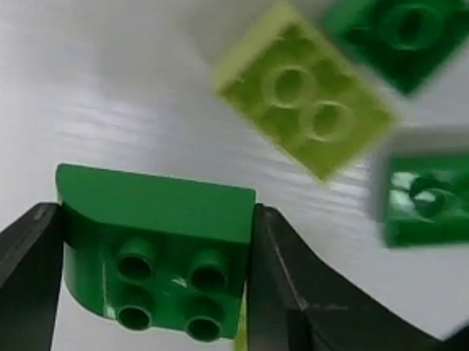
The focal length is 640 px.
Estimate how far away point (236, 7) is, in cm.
19.2
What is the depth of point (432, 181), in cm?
20.9
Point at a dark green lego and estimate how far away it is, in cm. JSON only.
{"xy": [158, 246], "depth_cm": 13.8}
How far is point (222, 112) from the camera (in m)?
0.208
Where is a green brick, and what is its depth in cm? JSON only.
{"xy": [285, 78], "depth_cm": 18.2}
